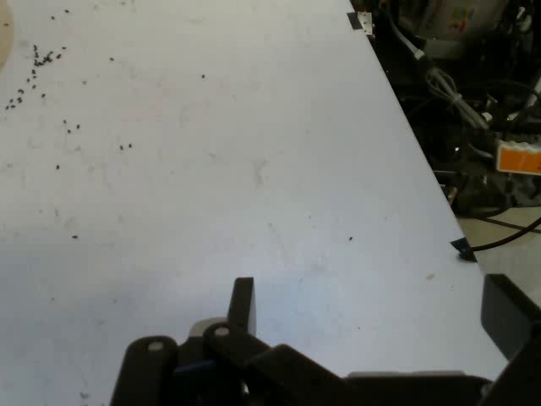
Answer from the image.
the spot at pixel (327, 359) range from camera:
30.7 cm
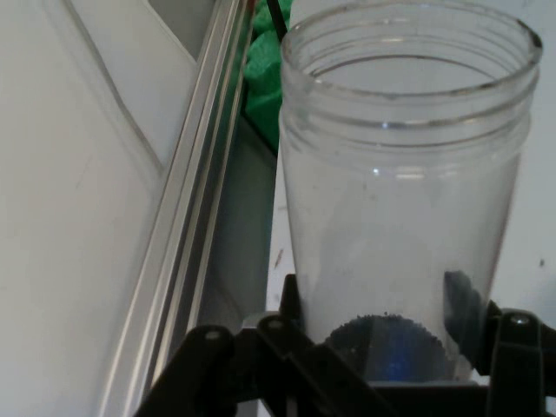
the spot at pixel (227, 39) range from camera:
84.6 cm
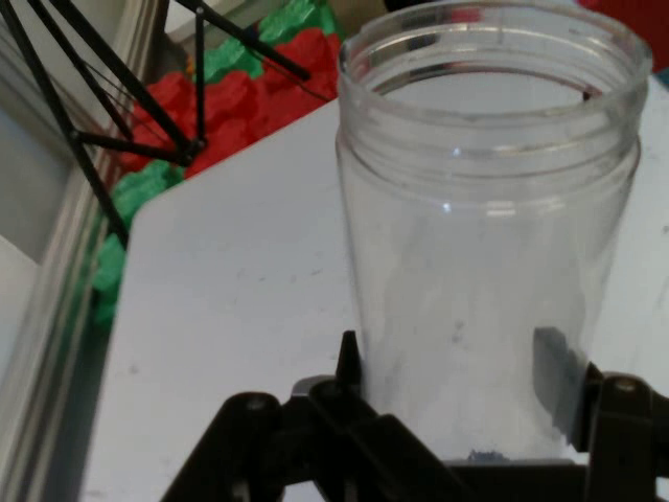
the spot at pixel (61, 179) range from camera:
109.0 cm
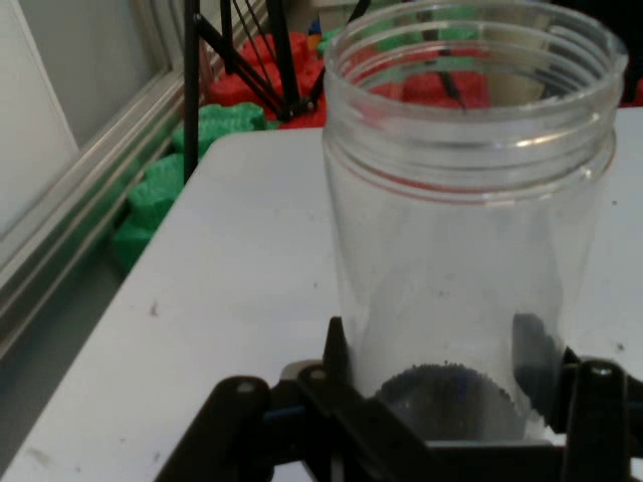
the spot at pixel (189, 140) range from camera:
67.6 cm
